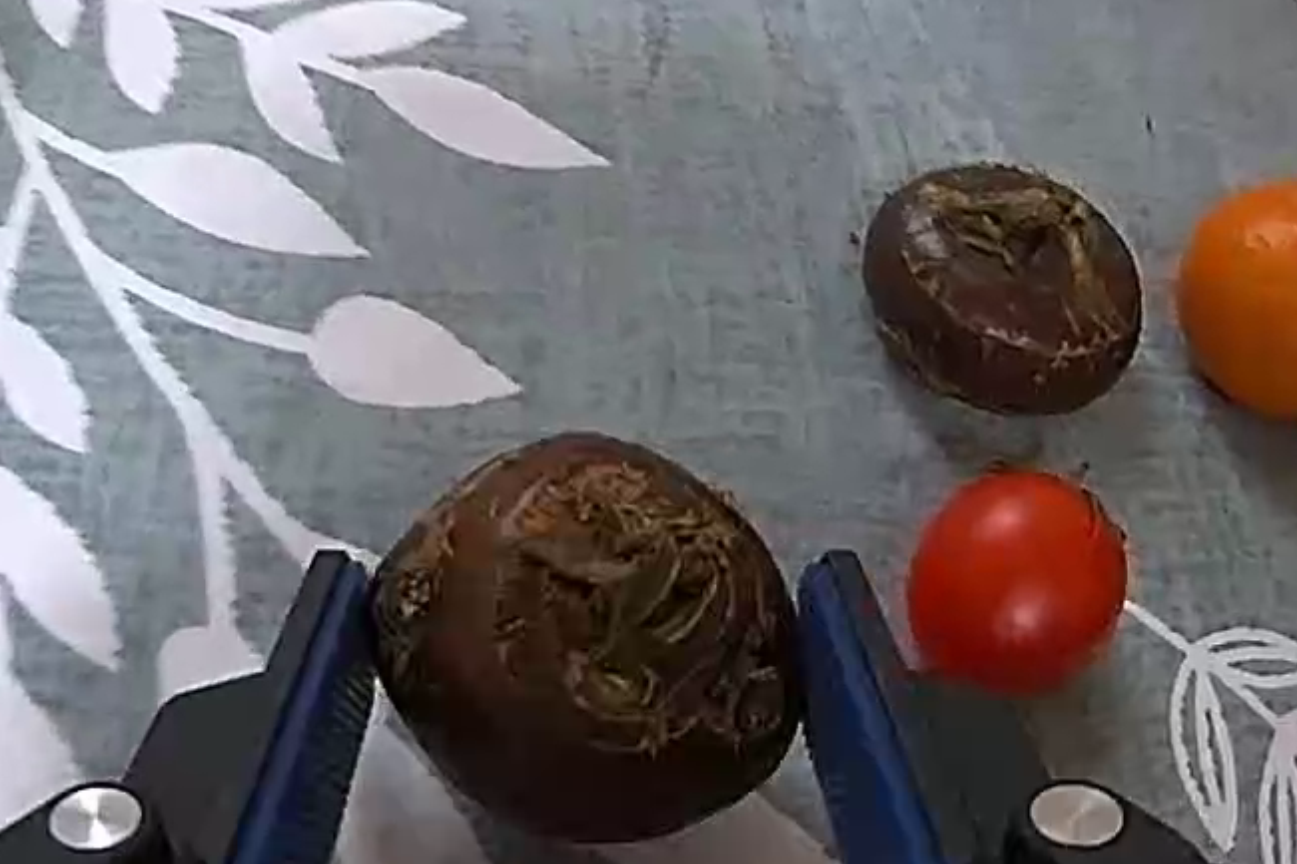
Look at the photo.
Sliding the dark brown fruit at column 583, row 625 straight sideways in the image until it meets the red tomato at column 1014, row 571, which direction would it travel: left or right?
right

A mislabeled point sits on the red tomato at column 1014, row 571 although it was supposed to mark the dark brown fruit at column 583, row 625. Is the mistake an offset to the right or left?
right

